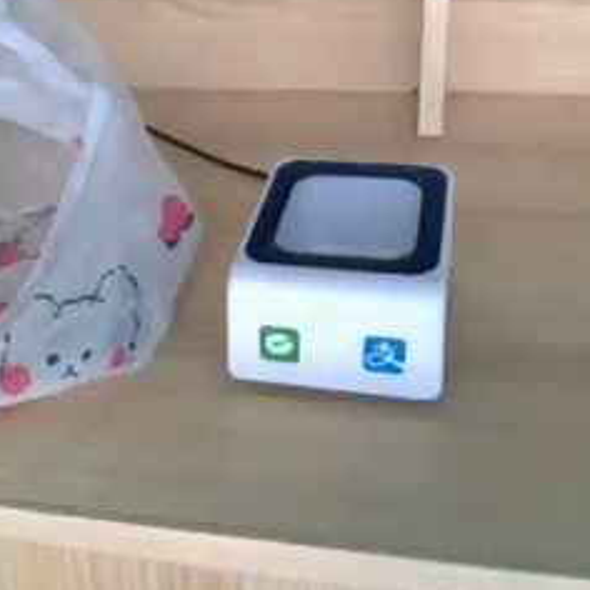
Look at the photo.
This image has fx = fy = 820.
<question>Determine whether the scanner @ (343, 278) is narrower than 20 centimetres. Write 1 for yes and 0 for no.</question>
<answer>1</answer>
